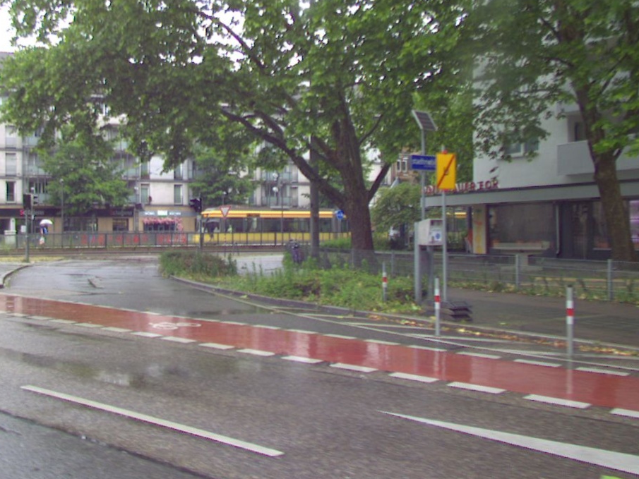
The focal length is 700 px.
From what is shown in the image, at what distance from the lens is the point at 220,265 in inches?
975

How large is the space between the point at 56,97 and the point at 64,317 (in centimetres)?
1136

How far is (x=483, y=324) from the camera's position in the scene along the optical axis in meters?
11.3

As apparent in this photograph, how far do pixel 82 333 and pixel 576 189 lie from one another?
26209 millimetres

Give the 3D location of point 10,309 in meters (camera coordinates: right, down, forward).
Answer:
(-6.30, 1.41, 13.56)

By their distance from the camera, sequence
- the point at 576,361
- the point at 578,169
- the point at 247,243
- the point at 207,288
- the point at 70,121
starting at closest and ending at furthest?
1. the point at 576,361
2. the point at 207,288
3. the point at 70,121
4. the point at 578,169
5. the point at 247,243

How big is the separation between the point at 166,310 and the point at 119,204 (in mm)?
54926

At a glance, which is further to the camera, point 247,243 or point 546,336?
point 247,243

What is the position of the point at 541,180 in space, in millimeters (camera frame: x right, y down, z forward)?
(10168, -2702, 36073)

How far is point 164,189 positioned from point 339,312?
6337 cm

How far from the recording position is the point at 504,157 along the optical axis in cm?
3209

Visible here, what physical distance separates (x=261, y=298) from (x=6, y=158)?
5764 centimetres

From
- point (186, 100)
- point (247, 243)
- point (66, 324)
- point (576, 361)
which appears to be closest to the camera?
point (576, 361)

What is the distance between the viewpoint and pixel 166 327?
11.4m

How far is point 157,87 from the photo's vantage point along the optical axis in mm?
22737

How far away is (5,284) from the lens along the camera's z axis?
66.3 ft

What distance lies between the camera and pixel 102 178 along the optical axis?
2562 inches

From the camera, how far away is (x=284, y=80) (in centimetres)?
2165

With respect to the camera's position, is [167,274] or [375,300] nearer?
[375,300]

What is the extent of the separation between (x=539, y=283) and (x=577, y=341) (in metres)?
12.0

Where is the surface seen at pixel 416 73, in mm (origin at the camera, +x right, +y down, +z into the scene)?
(2550, -4413, 20052)

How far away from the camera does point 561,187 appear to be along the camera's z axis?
32900 millimetres

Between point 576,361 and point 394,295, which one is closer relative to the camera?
point 576,361
